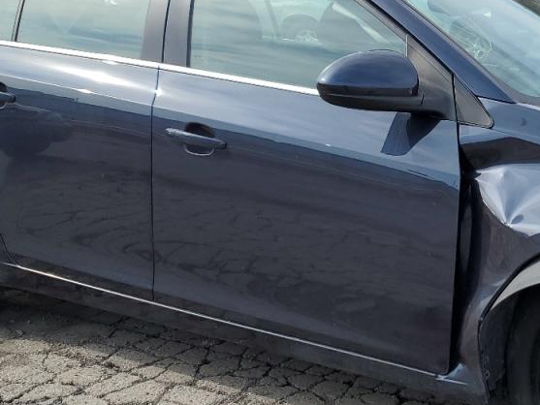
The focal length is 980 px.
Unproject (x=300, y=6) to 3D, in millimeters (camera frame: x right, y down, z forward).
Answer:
(100, -653, 3249)

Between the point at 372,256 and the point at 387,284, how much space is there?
0.31 feet

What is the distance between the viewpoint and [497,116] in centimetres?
273

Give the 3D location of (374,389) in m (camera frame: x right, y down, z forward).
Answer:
(0.38, 0.67, 3.51)

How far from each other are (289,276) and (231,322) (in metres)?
0.32

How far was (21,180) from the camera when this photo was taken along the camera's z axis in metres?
3.74

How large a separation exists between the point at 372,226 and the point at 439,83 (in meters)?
0.46

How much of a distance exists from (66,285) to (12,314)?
2.47 feet

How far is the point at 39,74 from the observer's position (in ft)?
12.2

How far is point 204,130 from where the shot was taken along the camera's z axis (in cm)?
321

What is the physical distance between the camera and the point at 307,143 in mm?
2982

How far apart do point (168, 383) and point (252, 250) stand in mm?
744

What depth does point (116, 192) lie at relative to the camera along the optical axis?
347 centimetres

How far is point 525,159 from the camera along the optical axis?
2.67 meters

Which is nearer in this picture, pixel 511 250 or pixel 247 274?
pixel 511 250

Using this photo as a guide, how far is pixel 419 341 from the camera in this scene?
285cm

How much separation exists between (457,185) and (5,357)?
2034 millimetres

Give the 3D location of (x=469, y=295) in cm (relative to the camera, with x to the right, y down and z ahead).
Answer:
(56, 27, 274)

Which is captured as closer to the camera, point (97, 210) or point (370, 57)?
point (370, 57)

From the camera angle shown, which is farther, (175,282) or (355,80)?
(175,282)

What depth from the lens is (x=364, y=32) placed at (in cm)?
307
